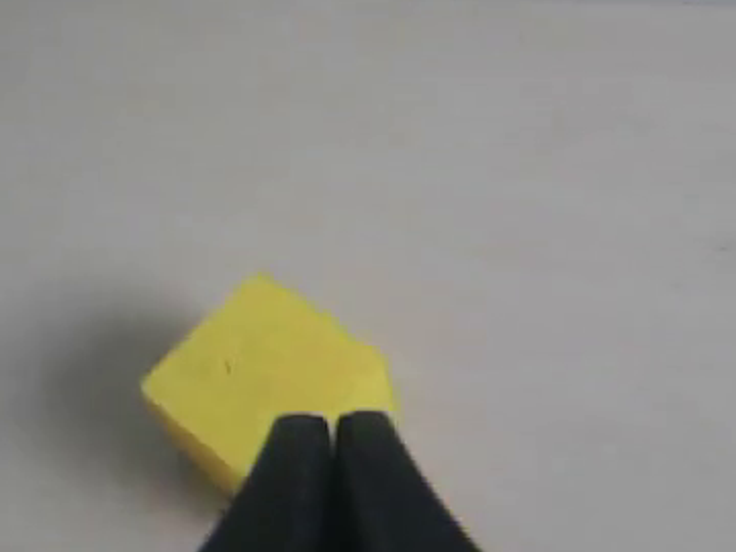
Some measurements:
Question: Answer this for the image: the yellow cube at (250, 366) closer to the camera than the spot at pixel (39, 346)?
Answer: yep

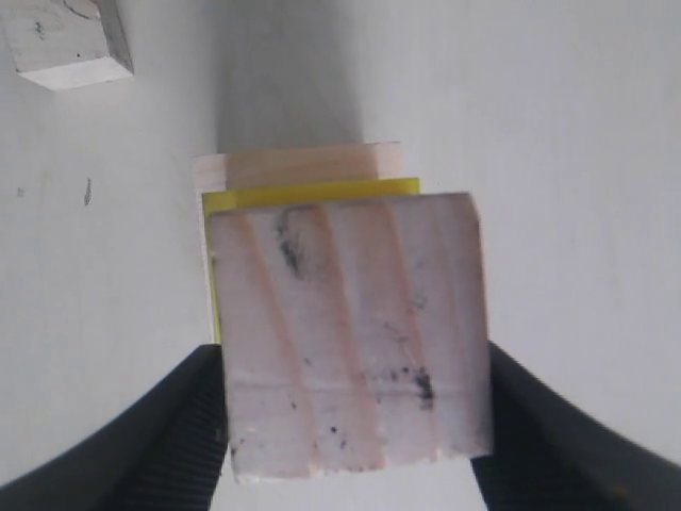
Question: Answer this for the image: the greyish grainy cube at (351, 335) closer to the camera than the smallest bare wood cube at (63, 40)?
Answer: yep

